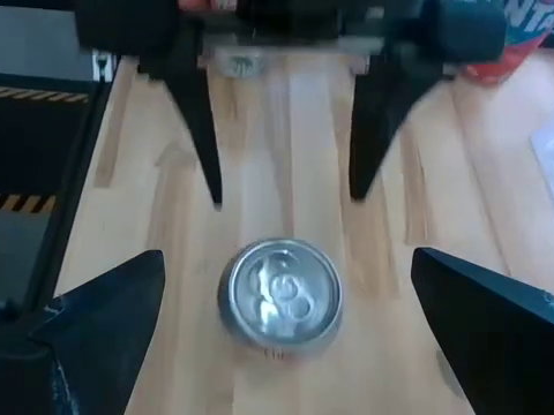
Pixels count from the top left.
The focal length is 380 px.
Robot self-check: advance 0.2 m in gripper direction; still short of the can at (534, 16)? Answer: yes
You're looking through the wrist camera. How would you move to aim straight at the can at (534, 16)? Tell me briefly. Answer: 0.251 m right and 0.101 m up in the gripper's frame.
